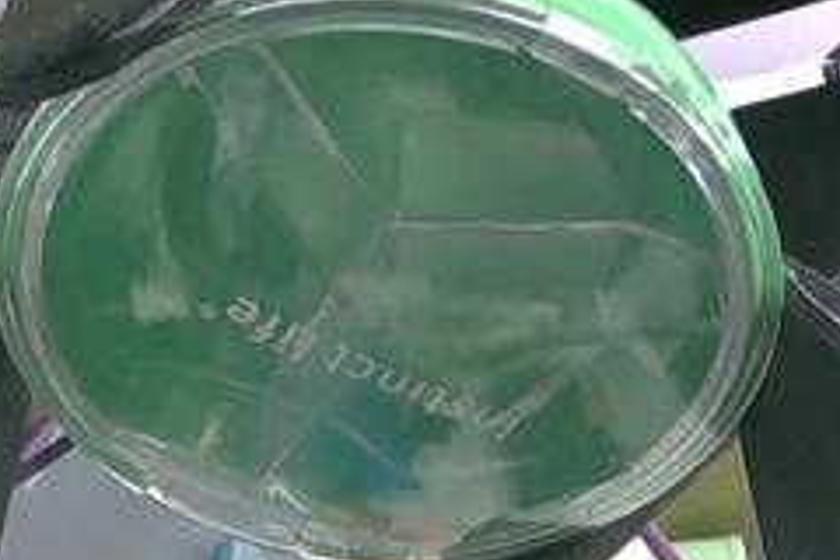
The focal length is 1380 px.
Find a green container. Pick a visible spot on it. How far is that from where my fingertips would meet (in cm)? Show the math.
Where the fingertips would meet: at (383, 277), depth ≈ 14.9 cm
Green container: at (383, 274), depth ≈ 12.3 cm
Ahead = object depth − fingertip depth = 12.3 − 14.9 = -2.6 cm
Right of the fingertips ≈ 0.0 cm
Down from the fingertips ≈ -0.3 cm
Distance = √(ahead² + right² + down²) = √((-2.6)² + 0.0² + (-0.3)²) = 2.6 cm
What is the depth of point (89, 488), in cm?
60.5
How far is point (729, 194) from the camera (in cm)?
11.9
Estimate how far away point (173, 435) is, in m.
0.133
